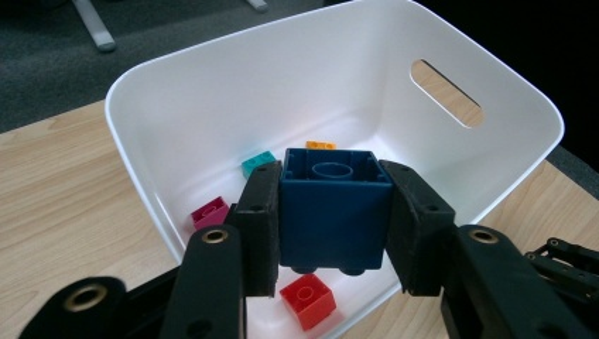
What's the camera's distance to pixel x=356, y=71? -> 316 mm from the camera.
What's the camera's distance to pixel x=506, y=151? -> 247 mm from the camera.
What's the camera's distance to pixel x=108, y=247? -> 263 mm from the camera.
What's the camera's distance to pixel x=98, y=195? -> 286 mm from the camera.
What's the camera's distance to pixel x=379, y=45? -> 298 mm from the camera.
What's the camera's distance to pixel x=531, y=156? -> 212 mm from the camera.
